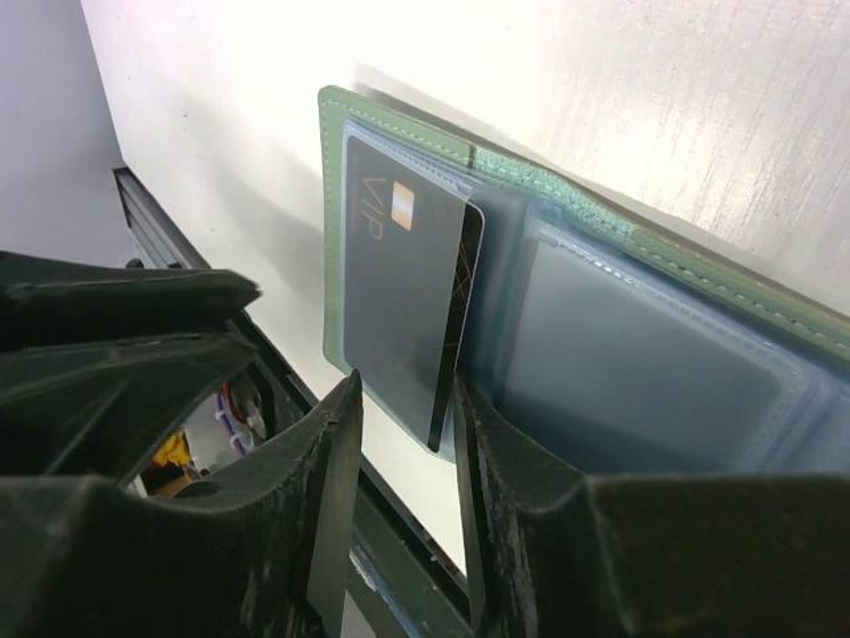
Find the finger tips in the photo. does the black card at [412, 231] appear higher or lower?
Higher.

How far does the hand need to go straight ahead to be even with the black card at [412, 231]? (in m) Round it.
About 0.02 m.

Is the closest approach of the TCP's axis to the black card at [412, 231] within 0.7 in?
No.

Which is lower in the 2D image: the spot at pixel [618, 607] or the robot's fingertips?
The spot at pixel [618, 607].

